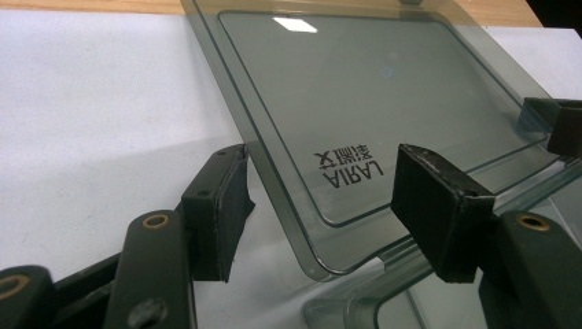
What's the distance from my viewpoint to pixel <553, 136>? Give it in centimetres. Format: JSON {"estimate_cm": 15.3}
Who's farther from the camera here, pixel <534, 22> or pixel <273, 18>? Format: JSON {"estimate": "pixel <534, 22>"}
Please determine how far apart pixel <553, 136> and pixel <279, 278> are. Give it in centimetres. Format: JSON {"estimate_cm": 15.9}
quick check: pixel <386, 165> or pixel <18, 30> closer to cam? Format: JSON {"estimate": "pixel <18, 30>"}
Quick one: depth of pixel <279, 278>? Give it in centimetres. Format: JSON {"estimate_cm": 10.5}
From the camera, how far is pixel <260, 33>? Give it in centimetres. Format: JSON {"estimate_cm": 14.3}
Straight-line distance, pixel <18, 30> to pixel <260, 33>? Give it in centimetres. Format: JSON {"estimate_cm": 9.0}
Estimate the real-world distance between pixel <386, 165> and pixel <273, 18>. Give it in centimetres. Format: JSON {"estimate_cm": 9.2}
